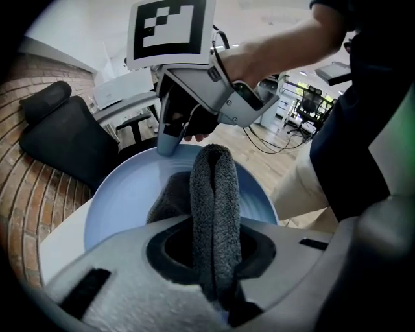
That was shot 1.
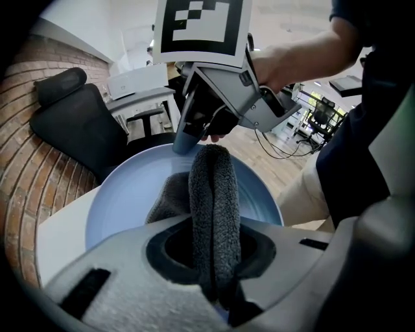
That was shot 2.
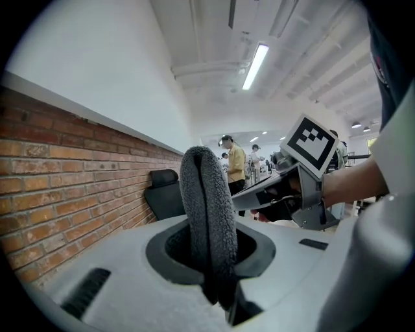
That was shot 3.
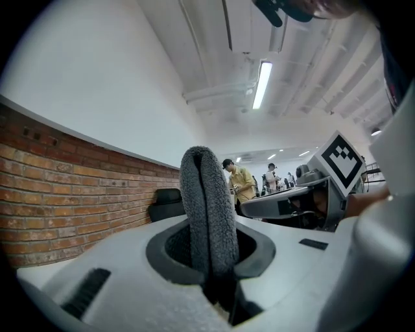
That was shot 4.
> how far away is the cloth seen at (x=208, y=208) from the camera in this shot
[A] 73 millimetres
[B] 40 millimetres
[A] 73 millimetres
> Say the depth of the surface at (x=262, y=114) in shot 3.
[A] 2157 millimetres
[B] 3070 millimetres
[B] 3070 millimetres
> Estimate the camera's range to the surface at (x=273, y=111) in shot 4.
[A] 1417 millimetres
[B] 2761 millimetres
[B] 2761 millimetres
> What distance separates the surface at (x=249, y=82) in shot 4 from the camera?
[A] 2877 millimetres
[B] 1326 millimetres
[B] 1326 millimetres
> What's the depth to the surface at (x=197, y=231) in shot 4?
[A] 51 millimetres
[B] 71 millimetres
[B] 71 millimetres
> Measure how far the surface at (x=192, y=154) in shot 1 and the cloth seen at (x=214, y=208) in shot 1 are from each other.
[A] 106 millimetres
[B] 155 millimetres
[A] 106 millimetres
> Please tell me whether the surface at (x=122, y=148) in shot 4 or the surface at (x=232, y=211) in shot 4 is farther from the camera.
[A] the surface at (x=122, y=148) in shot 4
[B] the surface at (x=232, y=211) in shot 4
[A] the surface at (x=122, y=148) in shot 4
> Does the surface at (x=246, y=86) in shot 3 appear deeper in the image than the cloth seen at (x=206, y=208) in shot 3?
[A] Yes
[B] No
[A] Yes
